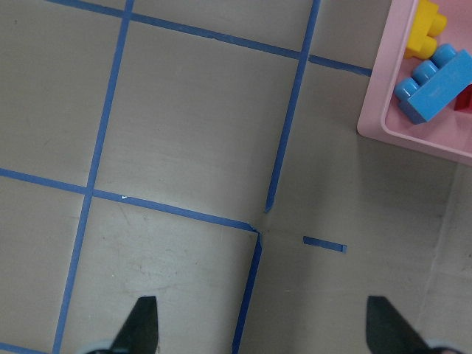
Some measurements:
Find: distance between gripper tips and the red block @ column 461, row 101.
42 cm.
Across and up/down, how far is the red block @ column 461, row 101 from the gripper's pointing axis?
27 cm to the right, 12 cm up.
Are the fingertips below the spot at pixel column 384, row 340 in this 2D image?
No.
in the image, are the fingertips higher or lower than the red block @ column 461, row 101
Lower.
